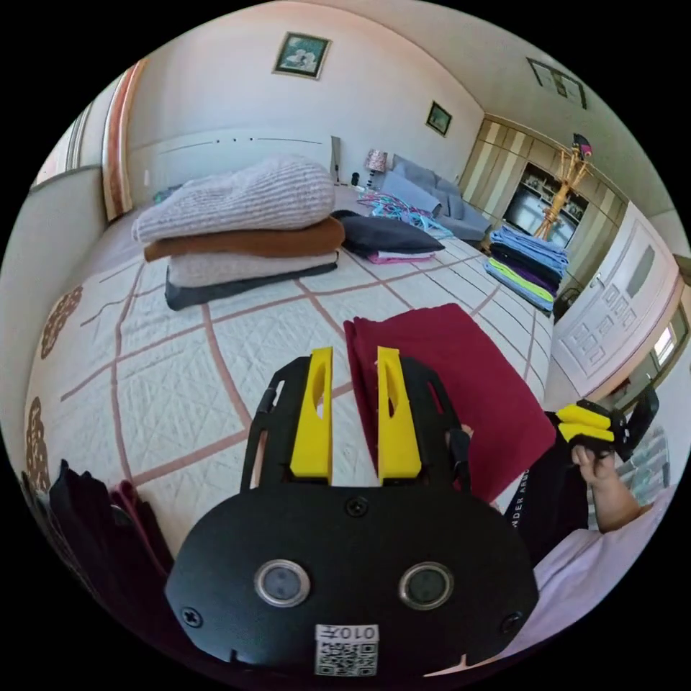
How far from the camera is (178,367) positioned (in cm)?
25.7

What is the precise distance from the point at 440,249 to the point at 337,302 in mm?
510

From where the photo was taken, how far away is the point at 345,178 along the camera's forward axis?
2.011m

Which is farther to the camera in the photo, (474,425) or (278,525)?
(474,425)

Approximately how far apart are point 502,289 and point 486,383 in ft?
2.347

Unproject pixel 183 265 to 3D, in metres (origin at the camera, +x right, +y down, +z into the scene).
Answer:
(-0.285, -0.151, 0.262)

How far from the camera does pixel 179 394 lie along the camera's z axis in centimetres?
23.4

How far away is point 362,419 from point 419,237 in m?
0.635

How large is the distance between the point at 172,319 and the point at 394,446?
446 millimetres

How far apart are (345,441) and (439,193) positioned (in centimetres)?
380.5

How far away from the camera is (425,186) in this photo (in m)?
2.264

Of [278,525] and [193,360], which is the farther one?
[193,360]

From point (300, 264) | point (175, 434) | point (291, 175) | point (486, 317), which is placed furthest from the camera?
point (486, 317)

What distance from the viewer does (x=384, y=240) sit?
0.530 m

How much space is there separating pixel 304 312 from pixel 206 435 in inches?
10.72

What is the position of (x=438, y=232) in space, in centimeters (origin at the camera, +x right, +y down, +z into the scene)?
(58.7, -77.6, 109.4)

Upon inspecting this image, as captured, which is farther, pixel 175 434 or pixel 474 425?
pixel 474 425

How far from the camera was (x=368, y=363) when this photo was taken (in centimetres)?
31.9

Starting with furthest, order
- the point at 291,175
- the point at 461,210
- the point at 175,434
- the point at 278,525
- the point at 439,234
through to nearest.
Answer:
the point at 461,210 > the point at 439,234 > the point at 291,175 > the point at 175,434 > the point at 278,525

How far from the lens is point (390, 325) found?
1.293 feet

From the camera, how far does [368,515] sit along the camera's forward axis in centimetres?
4.5

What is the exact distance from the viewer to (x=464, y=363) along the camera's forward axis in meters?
0.357

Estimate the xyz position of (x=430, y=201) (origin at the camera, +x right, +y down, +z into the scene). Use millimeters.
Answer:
(928, -1689, 1772)
